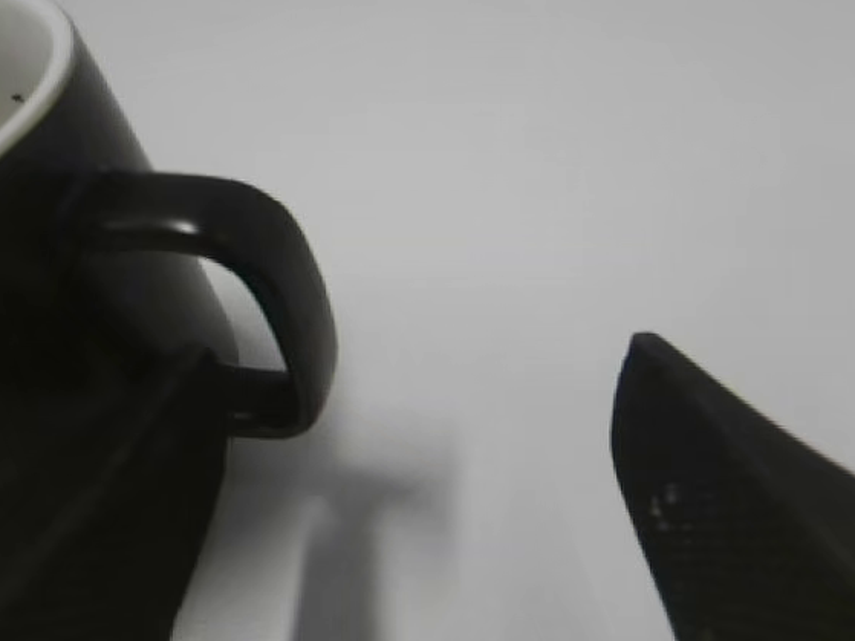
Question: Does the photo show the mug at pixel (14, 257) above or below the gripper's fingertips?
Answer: The mug at pixel (14, 257) appears above the gripper's fingertips in the photo.

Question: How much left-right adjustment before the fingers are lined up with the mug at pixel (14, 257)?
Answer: Close to 5.3 centimetres left.

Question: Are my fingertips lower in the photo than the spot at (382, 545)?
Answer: No.

